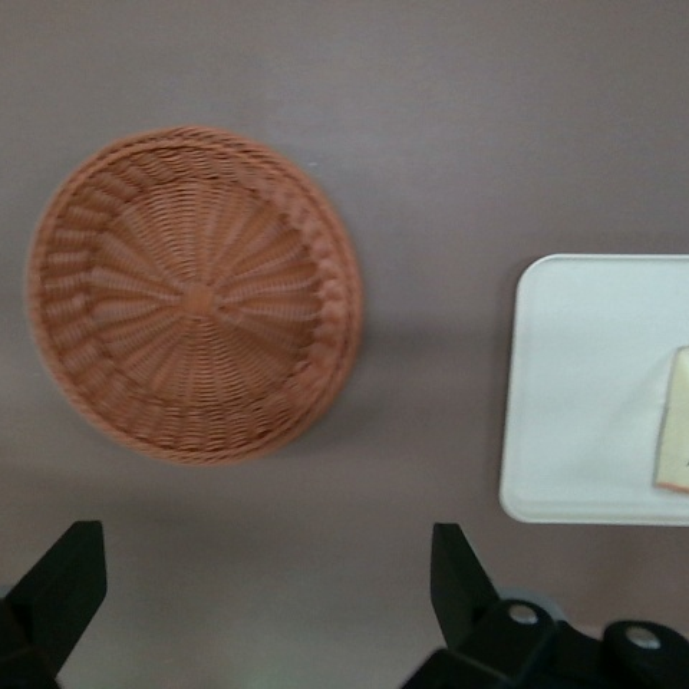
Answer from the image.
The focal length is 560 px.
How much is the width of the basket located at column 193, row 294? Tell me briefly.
Roughly 29 cm.
